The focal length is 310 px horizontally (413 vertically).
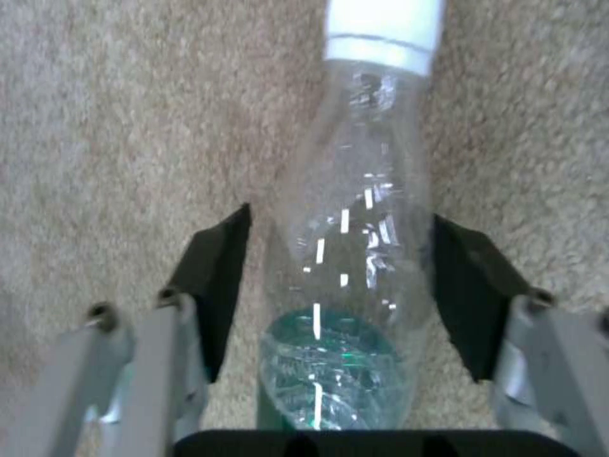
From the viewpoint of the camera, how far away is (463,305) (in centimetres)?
9.6

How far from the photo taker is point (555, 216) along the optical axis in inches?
4.60

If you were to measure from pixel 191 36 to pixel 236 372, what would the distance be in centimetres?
14.3

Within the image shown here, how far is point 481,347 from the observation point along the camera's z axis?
86 mm

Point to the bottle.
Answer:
[355,272]

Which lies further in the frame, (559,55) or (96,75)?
(96,75)

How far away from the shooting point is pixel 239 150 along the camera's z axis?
0.149m

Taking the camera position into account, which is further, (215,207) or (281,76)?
(215,207)

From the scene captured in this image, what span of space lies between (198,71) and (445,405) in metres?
0.172

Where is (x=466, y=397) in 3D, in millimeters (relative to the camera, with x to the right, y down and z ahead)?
(78, 60, 148)

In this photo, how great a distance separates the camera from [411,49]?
0.096 metres

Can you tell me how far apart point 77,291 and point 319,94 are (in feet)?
0.674

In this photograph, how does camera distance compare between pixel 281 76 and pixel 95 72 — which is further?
pixel 95 72

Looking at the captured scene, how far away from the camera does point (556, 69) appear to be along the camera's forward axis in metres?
0.105

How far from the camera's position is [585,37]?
10.1cm

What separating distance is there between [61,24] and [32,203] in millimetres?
100

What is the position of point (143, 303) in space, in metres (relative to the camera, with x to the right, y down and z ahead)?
(-0.106, 0.036, 0.201)

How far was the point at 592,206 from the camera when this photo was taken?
112mm
